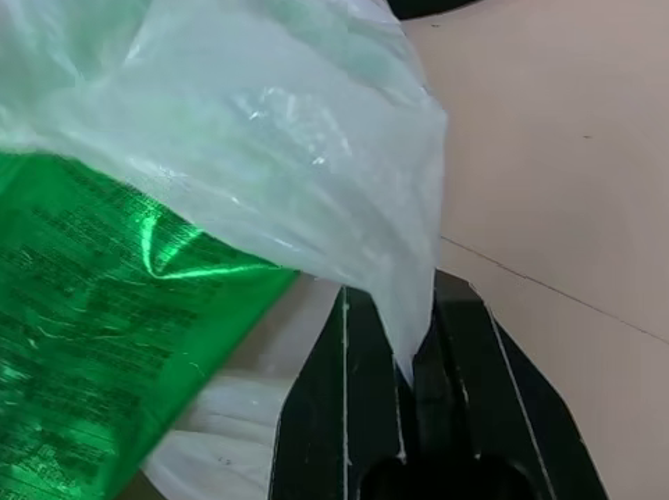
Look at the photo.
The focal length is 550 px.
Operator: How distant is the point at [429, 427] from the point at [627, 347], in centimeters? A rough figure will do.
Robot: approximately 13 centimeters
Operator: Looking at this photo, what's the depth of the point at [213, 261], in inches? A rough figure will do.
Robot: approximately 4 inches
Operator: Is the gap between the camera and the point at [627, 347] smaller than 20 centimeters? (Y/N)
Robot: Y
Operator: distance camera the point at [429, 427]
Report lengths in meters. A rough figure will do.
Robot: approximately 0.06 meters
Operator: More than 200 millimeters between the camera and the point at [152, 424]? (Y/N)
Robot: N
